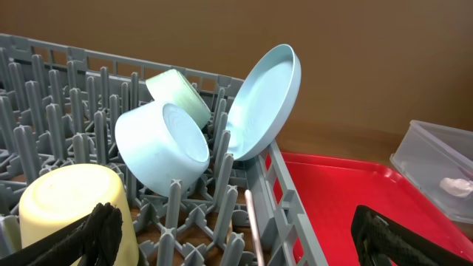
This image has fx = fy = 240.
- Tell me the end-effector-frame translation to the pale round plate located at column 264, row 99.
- It's 0.044 m right, 0.046 m down and 0.293 m forward.
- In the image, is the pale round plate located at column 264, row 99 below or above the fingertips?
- In the image, the pale round plate located at column 264, row 99 is above the fingertips.
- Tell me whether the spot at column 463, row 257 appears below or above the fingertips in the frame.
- In the frame, the spot at column 463, row 257 is below the fingertips.
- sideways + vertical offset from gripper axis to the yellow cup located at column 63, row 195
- To center the yellow cup located at column 63, row 195 on the tool axis, the gripper moves 0.108 m left and 0.028 m down.
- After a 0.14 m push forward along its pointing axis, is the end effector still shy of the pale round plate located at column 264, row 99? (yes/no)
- yes
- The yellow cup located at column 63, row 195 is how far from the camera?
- Close to 0.149 m.
